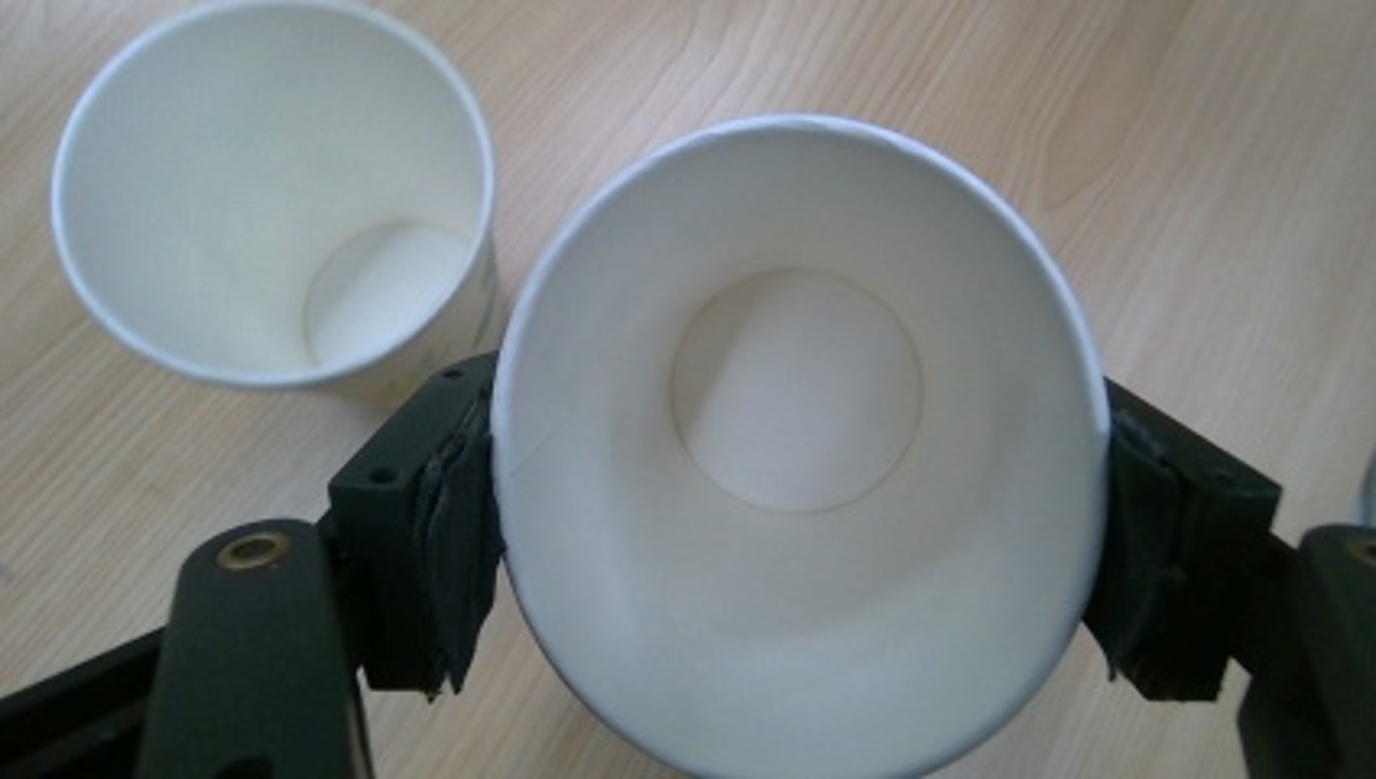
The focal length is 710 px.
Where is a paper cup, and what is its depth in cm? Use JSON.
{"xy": [799, 413], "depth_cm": 13.2}
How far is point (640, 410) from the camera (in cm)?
12.1
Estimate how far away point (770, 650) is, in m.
0.09
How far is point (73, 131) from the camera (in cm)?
11.8
